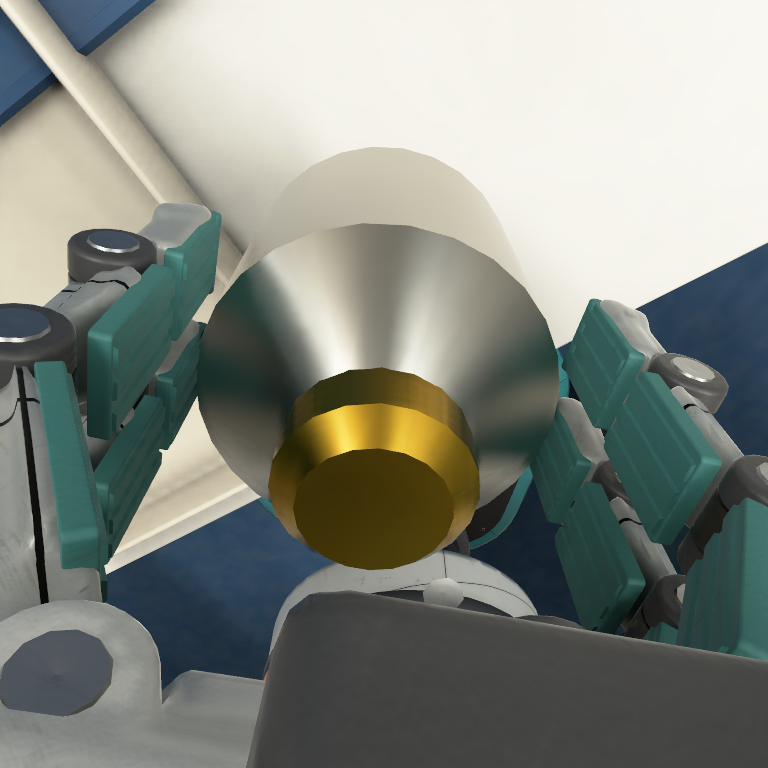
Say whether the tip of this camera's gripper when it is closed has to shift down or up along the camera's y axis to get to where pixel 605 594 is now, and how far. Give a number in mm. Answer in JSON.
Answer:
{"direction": "down", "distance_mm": 42}

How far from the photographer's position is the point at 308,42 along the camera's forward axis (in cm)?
26.5

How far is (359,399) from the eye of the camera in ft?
0.397

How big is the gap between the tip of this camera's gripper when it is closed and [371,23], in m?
0.180

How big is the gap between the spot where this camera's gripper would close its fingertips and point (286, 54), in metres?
0.181

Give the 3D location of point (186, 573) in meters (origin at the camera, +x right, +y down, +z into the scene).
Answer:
(-0.445, 0.427, 1.475)

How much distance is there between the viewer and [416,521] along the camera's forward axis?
4.96 inches

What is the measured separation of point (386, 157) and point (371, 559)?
0.387 feet

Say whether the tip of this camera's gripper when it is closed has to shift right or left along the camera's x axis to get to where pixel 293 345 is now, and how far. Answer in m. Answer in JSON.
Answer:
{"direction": "left", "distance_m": 0.020}

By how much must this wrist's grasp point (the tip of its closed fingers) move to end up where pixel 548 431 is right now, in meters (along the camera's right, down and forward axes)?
(0.040, 0.014, 0.013)

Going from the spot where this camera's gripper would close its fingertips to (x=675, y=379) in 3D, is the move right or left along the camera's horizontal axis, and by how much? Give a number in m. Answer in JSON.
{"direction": "right", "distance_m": 0.054}

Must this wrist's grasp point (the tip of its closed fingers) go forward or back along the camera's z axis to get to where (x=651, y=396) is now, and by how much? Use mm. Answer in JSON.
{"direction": "back", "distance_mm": 29}

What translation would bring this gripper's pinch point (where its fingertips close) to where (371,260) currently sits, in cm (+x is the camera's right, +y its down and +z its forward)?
(-0.3, -2.3, -1.5)

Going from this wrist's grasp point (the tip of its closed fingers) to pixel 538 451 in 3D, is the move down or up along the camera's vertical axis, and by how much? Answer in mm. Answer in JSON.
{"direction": "down", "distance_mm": 20}

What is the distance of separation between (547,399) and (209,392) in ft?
0.262

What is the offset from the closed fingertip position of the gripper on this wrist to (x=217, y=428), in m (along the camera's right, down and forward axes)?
(-0.041, 0.013, 0.009)

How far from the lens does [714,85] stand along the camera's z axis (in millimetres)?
272

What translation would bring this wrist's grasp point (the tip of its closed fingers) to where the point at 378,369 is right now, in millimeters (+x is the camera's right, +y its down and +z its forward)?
(-2, 0, -20)

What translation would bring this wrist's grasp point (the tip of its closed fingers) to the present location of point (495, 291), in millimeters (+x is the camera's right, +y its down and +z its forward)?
(23, -17, -9)

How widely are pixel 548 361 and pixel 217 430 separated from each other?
0.081 metres
